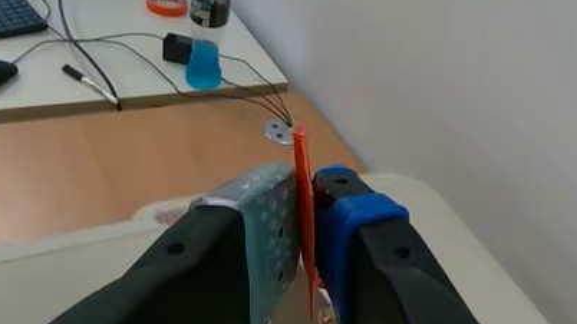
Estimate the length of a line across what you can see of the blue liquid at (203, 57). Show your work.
True size ≈ 9.0 cm
Edge pixels: (203, 40), (203, 88)
Size in the image = 88 - 40 = 48 px
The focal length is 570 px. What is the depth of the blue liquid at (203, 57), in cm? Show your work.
Depth = focal length * true size / size in the image = 570 * 9.0 / 48 = 106.9 cm
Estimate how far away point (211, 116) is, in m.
1.040
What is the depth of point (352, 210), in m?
0.105
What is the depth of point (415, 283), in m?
0.082
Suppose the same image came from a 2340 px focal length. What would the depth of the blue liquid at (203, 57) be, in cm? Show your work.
Depth = focal length * true size / size in the image = 2340 * 9.0 / 48 = 438.8 cm
